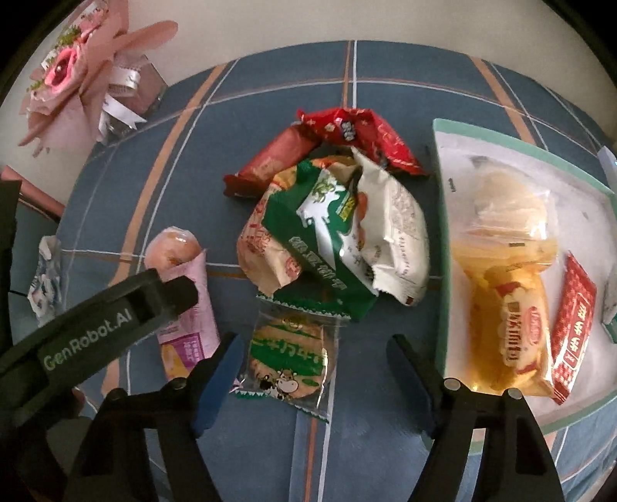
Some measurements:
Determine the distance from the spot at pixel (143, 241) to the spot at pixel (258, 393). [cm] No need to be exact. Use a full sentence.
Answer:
The 3D distance between the spot at pixel (143, 241) and the spot at pixel (258, 393) comes to 19 cm.
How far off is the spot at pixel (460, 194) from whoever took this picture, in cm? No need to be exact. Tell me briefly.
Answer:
The spot at pixel (460, 194) sits 12 cm from the camera.
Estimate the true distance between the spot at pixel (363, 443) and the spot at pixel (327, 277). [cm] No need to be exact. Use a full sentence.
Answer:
The spot at pixel (363, 443) and the spot at pixel (327, 277) are 11 cm apart.
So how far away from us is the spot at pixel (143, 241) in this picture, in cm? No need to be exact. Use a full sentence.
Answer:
The spot at pixel (143, 241) appears at a camera distance of 20 cm.
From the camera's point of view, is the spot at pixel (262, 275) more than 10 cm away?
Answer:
Yes.
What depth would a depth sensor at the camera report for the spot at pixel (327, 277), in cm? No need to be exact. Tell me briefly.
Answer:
The spot at pixel (327, 277) sits 12 cm from the camera.
